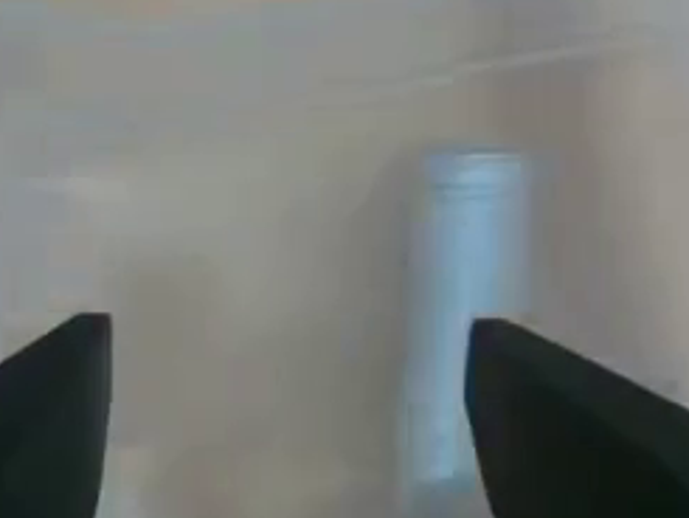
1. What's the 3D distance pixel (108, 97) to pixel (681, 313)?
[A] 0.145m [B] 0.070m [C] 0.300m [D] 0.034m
[A] 0.145m
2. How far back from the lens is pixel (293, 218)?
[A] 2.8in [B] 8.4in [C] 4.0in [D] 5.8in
[B] 8.4in
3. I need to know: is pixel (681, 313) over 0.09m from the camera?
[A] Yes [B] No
[A] Yes
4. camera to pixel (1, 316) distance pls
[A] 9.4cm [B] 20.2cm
[B] 20.2cm
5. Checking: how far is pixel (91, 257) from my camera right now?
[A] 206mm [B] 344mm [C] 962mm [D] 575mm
[A] 206mm
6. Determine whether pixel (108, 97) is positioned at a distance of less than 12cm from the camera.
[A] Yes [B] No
[B] No
